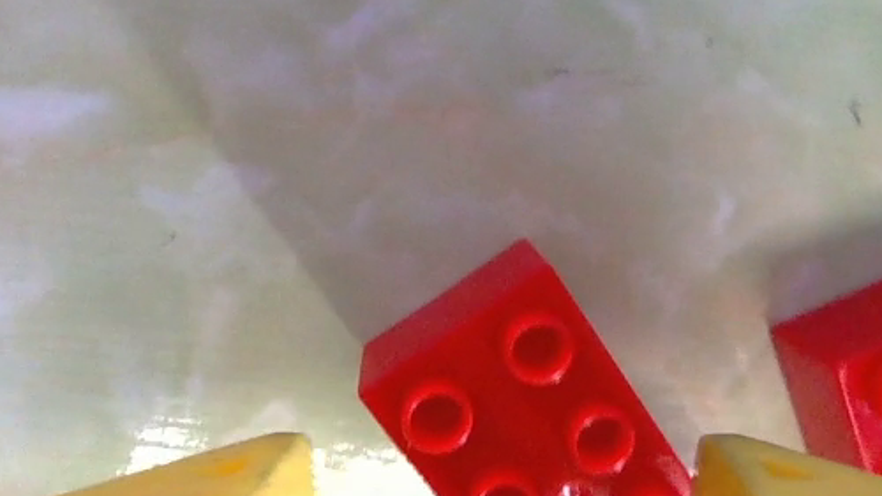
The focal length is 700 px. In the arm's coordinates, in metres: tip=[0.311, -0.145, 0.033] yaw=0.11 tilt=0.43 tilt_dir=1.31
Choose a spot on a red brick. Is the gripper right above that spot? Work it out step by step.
Red brick: pixel (530, 422)
Going straight down, the gripper lands at: (499, 417)
Gap right in the picture ≈ 0.005 m
Gap up in the picture ≈ -0.002 m
Picture right, in the arm's axes = (cos(yaw), sin(yaw)) = (cos(0.11), sin(0.11)) = (0.994, 0.110)
Picture up, in the arm's axes = (-sin(yaw), cos(yaw)) = (-0.110, 0.994)
Move = gap right × picture right + gap up × picture up = 0.005 × (0.994, 0.110) + (-0.002) × (-0.110, 0.994) = (0.005, -0.001) m
Goal = tip + move = (0.311, -0.145) + (0.005, -0.001) = (0.316, -0.146) m
Length of the move = √(0.005² + (-0.001)²) = 0.005 m
Lined up (within 0.02 m)? 0.005 < 0.02, so yes
